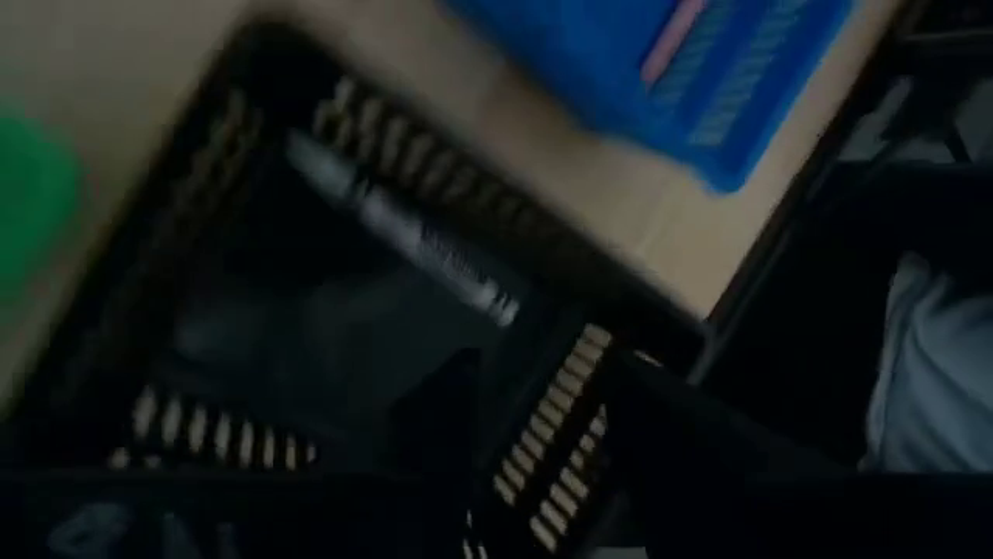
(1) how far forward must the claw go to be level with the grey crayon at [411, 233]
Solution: 0.064 metres
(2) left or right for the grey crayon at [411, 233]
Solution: Left
